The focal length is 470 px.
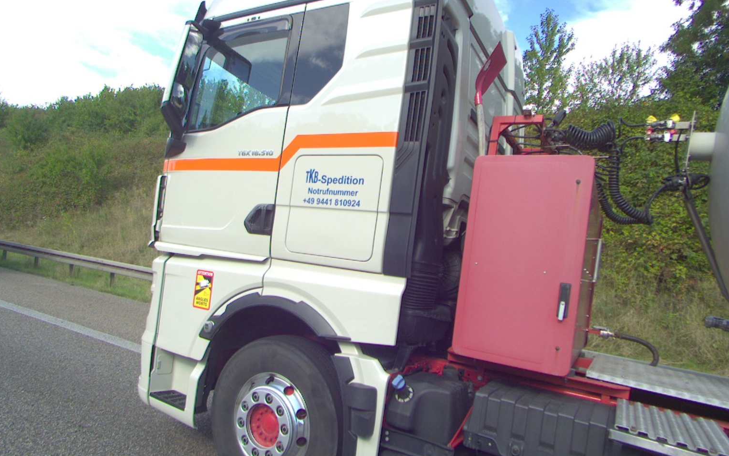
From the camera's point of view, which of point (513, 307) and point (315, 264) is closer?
point (513, 307)

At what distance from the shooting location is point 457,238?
291 cm

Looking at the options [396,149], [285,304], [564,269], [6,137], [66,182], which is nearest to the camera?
[564,269]

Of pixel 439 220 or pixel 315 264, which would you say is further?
pixel 315 264

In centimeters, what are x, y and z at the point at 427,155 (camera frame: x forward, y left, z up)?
(249, -32, 36)

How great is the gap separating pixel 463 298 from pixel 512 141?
3.35 feet

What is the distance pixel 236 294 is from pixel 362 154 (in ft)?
3.83

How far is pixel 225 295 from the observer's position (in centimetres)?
301

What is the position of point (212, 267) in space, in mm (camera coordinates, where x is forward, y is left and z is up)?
(3118, 1017, -255)

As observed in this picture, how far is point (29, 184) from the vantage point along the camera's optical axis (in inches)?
1000

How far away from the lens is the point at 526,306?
2445mm

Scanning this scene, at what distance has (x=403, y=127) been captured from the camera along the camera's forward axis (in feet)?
8.49

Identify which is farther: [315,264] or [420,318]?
[315,264]

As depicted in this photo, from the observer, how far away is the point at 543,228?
248cm

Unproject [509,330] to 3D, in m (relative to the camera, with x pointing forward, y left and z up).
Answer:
(2.47, -0.75, -0.51)

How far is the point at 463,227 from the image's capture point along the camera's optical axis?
9.84 feet

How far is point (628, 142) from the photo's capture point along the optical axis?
2.80m

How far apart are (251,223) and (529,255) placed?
1666mm

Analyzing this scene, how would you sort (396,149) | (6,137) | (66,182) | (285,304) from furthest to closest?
(6,137), (66,182), (285,304), (396,149)

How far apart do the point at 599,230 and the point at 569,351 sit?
581 mm

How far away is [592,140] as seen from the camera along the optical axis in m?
2.88

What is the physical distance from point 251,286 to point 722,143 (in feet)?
9.43

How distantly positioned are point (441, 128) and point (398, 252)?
65 centimetres
